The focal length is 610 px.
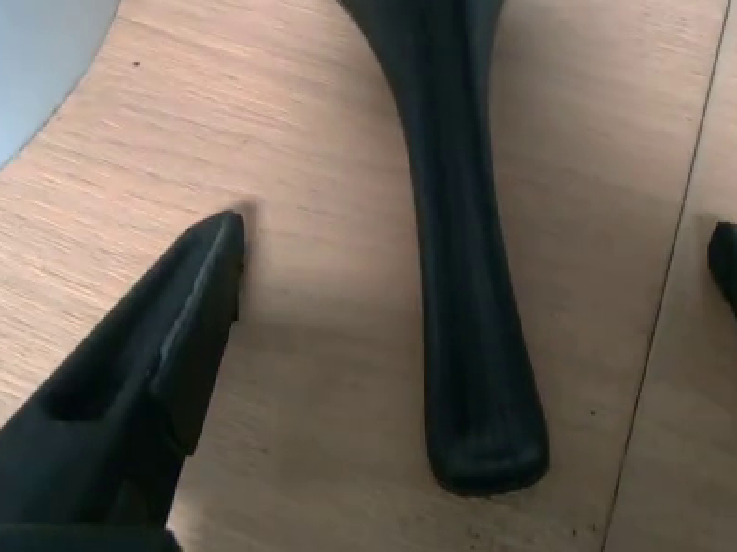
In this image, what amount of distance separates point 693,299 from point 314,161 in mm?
91

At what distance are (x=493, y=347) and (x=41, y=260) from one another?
10.5 centimetres

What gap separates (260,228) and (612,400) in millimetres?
86

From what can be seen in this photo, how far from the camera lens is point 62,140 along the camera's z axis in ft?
0.512

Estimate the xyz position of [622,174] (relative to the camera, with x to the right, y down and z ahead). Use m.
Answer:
(0.058, -0.023, 0.134)

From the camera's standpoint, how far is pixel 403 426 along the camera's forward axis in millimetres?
127

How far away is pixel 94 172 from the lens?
0.152 m

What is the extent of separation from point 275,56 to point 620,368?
10.9 centimetres

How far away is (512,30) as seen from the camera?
0.146m

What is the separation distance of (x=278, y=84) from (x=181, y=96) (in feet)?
0.079

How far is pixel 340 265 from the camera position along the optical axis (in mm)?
137

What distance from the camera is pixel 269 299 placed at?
5.45 inches

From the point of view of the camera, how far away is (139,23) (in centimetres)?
16.1

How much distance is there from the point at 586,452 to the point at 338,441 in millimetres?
52

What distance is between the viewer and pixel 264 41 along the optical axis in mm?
152

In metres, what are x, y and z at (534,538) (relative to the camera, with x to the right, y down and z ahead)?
(0.034, 0.053, 0.121)

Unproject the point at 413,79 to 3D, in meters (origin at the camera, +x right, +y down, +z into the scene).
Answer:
(0.009, -0.041, 0.126)

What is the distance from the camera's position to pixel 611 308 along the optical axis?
129 mm
